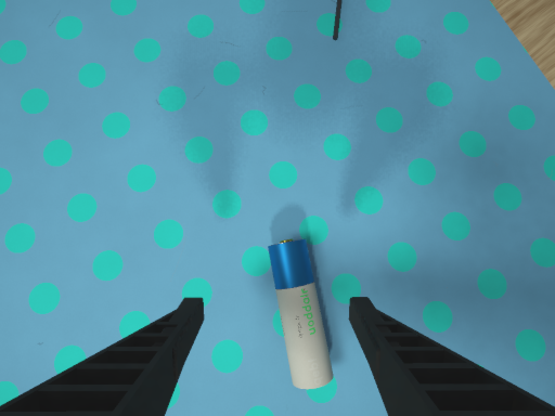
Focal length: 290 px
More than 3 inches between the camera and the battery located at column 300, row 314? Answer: yes
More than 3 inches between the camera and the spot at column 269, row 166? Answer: yes
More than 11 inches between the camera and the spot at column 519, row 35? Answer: no
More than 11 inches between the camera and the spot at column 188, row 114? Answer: no
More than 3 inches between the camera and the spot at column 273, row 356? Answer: yes
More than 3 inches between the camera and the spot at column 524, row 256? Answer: yes
